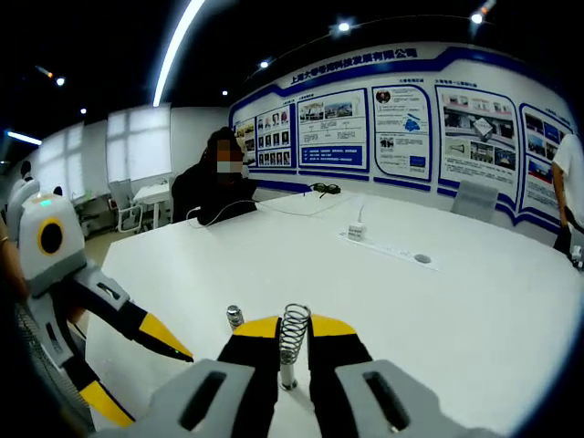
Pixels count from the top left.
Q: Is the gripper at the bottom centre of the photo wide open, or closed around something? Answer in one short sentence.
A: It is closed around something.
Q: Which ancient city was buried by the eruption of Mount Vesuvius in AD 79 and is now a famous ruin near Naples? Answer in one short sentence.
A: The city was Pompeii.
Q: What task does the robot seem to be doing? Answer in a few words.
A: Handling small metal parts on a table.
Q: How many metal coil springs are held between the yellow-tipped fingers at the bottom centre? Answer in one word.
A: One
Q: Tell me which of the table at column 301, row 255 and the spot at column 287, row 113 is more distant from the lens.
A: The spot at column 287, row 113.
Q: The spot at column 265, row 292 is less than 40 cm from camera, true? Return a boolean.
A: True
